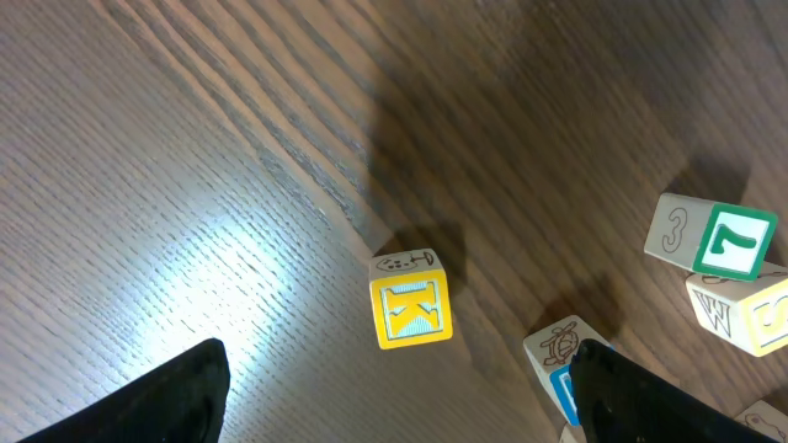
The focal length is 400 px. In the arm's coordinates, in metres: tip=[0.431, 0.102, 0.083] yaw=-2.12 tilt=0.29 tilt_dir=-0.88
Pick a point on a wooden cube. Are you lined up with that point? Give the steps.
Wooden cube: at (409, 287)
Going straight down, the gripper lands at: (379, 282)
Offset right in the picture ≈ 0.012 m
Offset up in the picture ≈ -0.002 m
Picture right, in the arm's axes = (cos(yaw), sin(yaw)) = (cos(-2.12), sin(-2.12)) = (-0.522, -0.853)
Picture up, in the arm's axes = (-sin(yaw), cos(yaw)) = (0.853, -0.522)
Move = offset right × picture right + offset up × picture up = 0.012 × (-0.522, -0.853) + (-0.002) × (0.853, -0.522) = (-0.008, -0.009) m
New position = tip + move = (0.431, 0.102) + (-0.008, -0.009) = (0.423, 0.093) m
Length of the move = √((-0.008)² + (-0.009)²) = 0.012 m
Lined up (within 0.02 m)? 0.012 < 0.02, so yes
